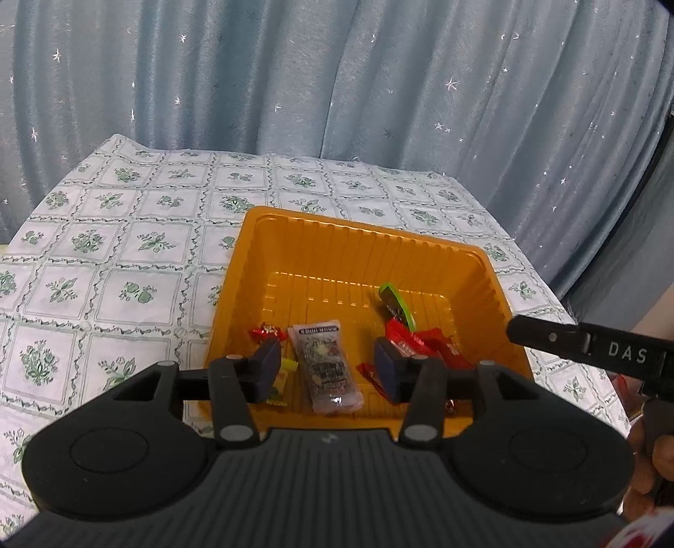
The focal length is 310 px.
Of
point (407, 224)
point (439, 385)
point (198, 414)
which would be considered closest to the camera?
point (439, 385)

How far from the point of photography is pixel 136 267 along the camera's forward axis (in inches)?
11.82

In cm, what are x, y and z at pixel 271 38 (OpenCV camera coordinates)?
(-10.2, -41.2, 45.4)

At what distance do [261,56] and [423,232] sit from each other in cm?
43.6

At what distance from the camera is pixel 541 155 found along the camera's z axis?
0.696 m

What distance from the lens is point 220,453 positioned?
5.3cm

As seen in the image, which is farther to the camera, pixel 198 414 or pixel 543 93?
pixel 543 93

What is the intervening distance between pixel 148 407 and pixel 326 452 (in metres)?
0.045

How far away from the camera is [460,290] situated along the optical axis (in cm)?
34.8

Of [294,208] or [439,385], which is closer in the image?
[439,385]

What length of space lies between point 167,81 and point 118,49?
0.128m

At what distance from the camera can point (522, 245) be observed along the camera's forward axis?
3.610 ft

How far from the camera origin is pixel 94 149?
1.615ft

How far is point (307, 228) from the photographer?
314 millimetres

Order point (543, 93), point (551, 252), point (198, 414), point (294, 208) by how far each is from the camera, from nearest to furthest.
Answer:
1. point (198, 414)
2. point (294, 208)
3. point (543, 93)
4. point (551, 252)

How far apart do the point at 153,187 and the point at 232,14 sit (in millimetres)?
360

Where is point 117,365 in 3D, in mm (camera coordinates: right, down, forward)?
(-183, 86, 219)

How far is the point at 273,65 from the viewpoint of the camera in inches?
18.66

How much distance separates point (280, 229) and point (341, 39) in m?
0.402

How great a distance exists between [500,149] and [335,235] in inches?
27.62

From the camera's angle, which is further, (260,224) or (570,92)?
(570,92)

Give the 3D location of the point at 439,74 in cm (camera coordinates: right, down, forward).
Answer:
(23.4, -40.4, 54.2)

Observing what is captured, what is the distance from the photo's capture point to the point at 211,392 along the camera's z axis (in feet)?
0.251
